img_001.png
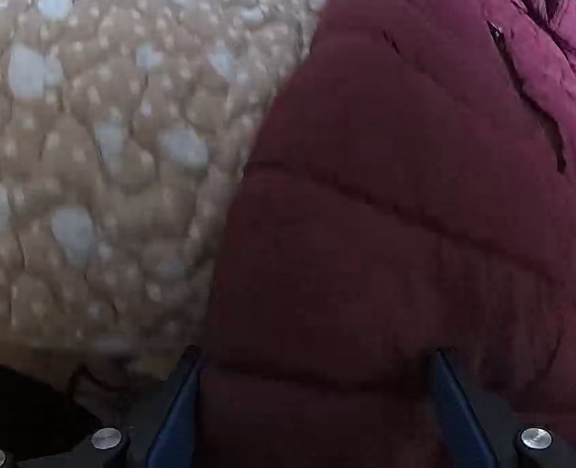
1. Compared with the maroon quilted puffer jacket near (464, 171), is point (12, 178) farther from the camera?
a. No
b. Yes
a
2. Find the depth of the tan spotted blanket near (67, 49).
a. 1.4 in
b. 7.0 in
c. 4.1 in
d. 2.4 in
c
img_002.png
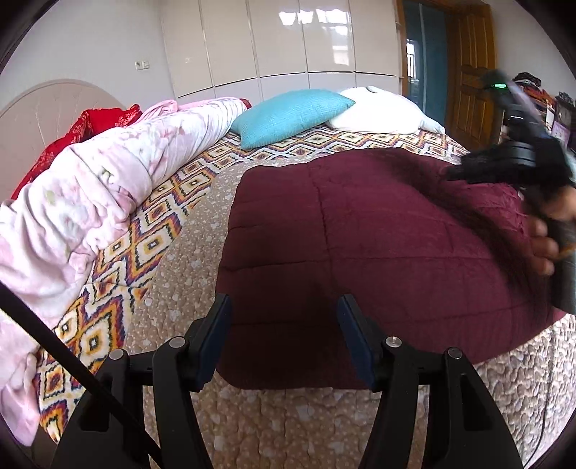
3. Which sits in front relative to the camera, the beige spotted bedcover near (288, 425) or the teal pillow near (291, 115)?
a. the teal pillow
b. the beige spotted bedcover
b
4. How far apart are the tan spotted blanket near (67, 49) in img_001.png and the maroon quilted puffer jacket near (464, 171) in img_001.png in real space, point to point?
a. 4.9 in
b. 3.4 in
a
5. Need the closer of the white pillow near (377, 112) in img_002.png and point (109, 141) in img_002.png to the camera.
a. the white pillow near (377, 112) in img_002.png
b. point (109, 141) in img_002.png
b
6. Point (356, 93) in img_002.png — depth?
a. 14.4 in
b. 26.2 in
b
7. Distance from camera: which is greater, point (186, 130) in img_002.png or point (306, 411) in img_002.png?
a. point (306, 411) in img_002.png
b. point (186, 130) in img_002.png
b
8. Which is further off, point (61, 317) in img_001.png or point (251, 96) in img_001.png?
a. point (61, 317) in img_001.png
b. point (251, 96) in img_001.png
b
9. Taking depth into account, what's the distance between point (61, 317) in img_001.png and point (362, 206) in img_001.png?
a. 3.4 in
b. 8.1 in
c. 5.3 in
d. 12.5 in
a
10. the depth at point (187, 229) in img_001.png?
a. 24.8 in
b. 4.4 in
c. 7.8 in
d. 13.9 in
b
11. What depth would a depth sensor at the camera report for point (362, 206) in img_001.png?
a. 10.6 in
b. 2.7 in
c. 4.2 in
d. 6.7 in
c
